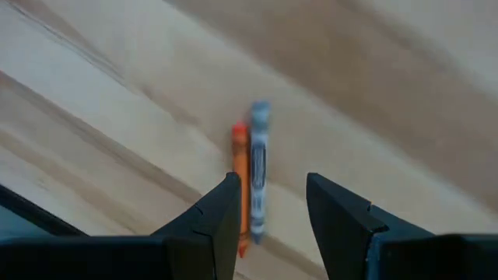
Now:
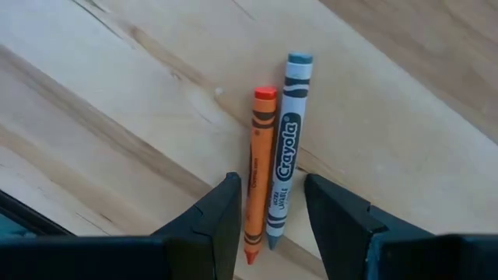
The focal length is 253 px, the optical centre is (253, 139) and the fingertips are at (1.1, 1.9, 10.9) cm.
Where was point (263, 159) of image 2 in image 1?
[240, 175]
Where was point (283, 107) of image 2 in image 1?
[251, 139]
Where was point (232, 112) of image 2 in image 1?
[217, 143]
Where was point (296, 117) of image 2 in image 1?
[262, 145]
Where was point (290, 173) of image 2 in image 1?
[262, 185]
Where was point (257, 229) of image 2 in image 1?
[243, 228]
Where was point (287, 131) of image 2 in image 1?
[257, 155]
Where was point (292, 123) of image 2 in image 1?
[260, 149]
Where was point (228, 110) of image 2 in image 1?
[214, 141]
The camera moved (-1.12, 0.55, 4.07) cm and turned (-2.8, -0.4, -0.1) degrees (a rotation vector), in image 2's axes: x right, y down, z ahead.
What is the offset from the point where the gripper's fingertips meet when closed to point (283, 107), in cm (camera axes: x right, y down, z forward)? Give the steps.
Same point in image 1: (251, 139)
Lens distortion: small
With the camera's turn undone = (251, 139) rotated by (2.8, 0.4, 0.1) degrees = (253, 127)
Shift in x = 253 - 283 = -30 px
Pixels from centre = 253 - 253 = 0 px
Depth = (focal length × move right - pixels from centre × move ahead) / shift = (253 × (-1.12) - 0 × 4.07) / (-30) = (-283.36 - 0) / (-30) = -283.36 / (-30) = 9.4 cm
Right of the camera = (x - centre x) × depth / focal length = (283 - 253) × 9.4 / 253 = 1.1 cm
Down from the camera = (y - centre y) × depth / focal length = (107 - 139) × 9.4 / 253 = -1.2 cm
From the fingertips = (right, down, depth) - fingertips = (1.1, -1.2, 9.4) - (1.1, 1.9, 10.9) = (0.0, -3.1, -1.5) cm
Between the fingers? no
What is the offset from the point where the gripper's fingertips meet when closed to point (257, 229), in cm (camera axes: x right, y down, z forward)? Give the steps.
Same point in image 1: (243, 228)
Lens distortion: small
With the camera's turn undone = (243, 228) rotated by (2.8, 0.4, 0.1) degrees = (245, 214)
Shift in y = 214 - 229 = -15 px
Pixels from centre = 214 - 139 = 75 px
Depth = (focal length × move down - pixels from centre × move ahead) / shift = (253 × 0.55 - 75 × 4.07) / (-15) = (139.15 - 305.25) / (-15) = -166.1 / (-15) = 11.1 cm
Right of the camera = (x - centre x) × depth / focal length = (257 - 253) × 11.1 / 253 = 0.2 cm
Down from the camera = (y - centre y) × depth / focal length = (229 - 139) × 11.1 / 253 = 3.9 cm
From the fingertips = (right, down, depth) - fingertips = (0.2, 3.9, 11.1) - (1.1, 1.9, 10.9) = (-0.9, 2.0, 0.2) cm
Between the fingers? no
